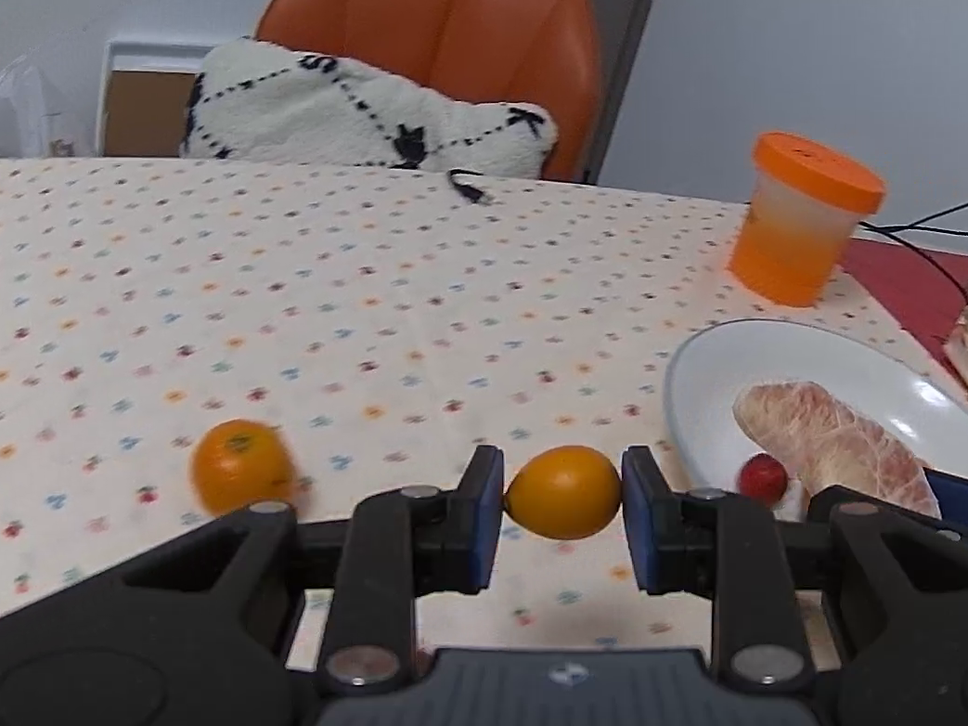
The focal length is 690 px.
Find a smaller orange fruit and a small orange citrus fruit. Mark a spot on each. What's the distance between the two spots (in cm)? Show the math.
Smaller orange fruit: at (239, 464), depth ≈ 20.7 cm
Small orange citrus fruit: at (564, 493), depth ≈ 14.5 cm
Gap across the image ≈ 10.9 cm
Depth gap = 20.7 − 14.5 = 6.2 cm
Distance = √(gap across the image² + depth gap²) = √(10.9² + 6.2²) = 12.5 cm
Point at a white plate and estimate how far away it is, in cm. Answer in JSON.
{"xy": [724, 359], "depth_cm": 34.9}
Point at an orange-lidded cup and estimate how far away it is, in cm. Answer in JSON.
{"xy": [812, 196], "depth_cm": 44.5}
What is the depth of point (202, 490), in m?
0.204
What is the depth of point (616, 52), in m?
1.808
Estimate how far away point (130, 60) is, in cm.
129.7
